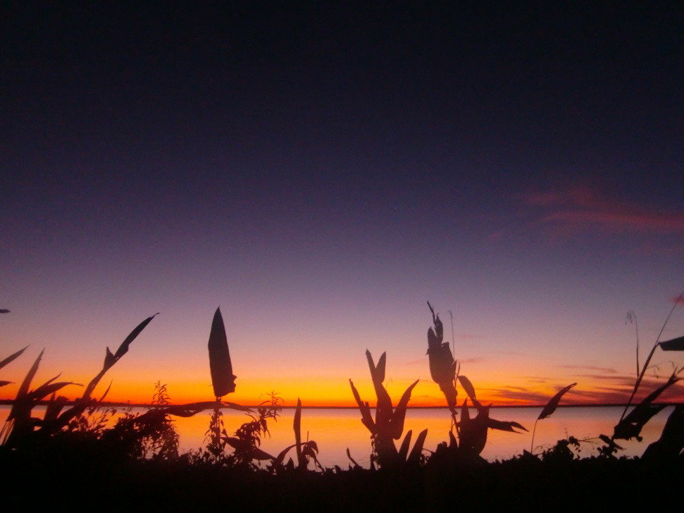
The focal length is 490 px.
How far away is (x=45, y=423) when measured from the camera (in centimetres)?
395

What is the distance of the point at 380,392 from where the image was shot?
6263 mm

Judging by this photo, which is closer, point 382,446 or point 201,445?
point 382,446

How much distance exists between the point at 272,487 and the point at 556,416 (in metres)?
49.1

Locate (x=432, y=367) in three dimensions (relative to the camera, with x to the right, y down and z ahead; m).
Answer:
(1.26, 1.54, 6.69)

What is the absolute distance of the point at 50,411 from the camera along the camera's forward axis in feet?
14.1

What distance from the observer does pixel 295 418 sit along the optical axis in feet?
21.1

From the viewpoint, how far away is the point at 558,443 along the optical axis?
5.87 m

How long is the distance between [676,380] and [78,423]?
6.55 m

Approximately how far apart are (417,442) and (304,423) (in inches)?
1254

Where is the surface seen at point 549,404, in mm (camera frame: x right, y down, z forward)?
(2824, 2022, 6564)

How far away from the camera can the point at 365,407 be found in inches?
253

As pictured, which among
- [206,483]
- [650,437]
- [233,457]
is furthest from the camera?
[650,437]

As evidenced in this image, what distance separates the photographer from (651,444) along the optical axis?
17.7ft

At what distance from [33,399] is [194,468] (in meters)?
1.55

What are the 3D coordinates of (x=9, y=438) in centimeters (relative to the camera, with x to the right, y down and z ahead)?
(-278, 153, 400)

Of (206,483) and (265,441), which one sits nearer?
(206,483)

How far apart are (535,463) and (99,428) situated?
4478mm

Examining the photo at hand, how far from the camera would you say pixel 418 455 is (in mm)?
5242

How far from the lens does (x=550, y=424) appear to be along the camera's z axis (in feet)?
99.5

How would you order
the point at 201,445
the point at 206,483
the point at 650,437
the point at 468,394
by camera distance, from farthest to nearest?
the point at 650,437
the point at 201,445
the point at 468,394
the point at 206,483

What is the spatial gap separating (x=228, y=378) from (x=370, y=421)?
207 centimetres
